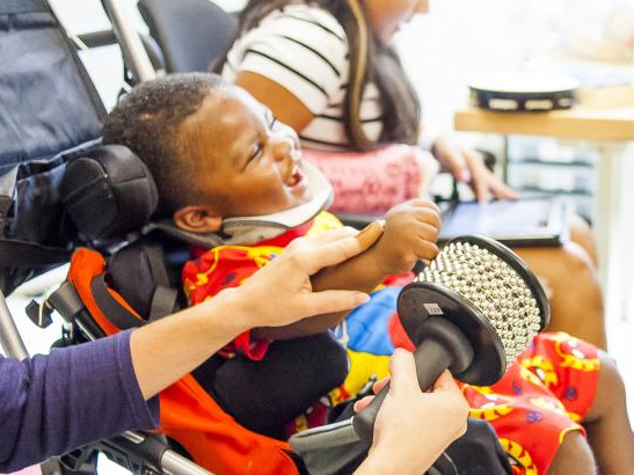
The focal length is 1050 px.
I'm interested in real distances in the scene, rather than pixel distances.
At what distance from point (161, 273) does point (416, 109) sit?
2.81 feet

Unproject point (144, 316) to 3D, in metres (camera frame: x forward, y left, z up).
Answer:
(1.35, 0.21, -0.10)

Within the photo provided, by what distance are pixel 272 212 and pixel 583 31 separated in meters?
1.41

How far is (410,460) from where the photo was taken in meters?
0.92

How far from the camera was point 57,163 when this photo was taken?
1479mm

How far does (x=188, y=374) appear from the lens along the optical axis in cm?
124

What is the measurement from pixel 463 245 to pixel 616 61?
1.73 m

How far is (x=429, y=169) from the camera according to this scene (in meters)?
1.99

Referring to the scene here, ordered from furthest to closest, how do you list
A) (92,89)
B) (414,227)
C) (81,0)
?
1. (81,0)
2. (92,89)
3. (414,227)

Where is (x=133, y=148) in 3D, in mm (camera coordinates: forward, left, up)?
(1470, 245, 120)

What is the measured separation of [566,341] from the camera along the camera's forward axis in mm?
1446

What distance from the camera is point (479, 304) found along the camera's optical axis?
904 millimetres

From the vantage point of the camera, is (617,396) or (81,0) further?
(81,0)

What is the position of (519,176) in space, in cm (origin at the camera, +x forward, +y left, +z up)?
(327, -64, 19)

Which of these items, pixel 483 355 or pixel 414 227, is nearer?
pixel 483 355

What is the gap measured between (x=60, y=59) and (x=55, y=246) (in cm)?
36

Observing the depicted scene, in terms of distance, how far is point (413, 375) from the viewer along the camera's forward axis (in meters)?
0.93

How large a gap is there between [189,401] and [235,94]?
449 millimetres

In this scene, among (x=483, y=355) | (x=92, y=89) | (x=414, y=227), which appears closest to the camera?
(x=483, y=355)

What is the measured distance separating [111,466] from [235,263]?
109 cm

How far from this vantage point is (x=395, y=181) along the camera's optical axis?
1936mm

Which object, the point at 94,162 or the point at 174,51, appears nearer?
the point at 94,162

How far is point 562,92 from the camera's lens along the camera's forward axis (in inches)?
77.7
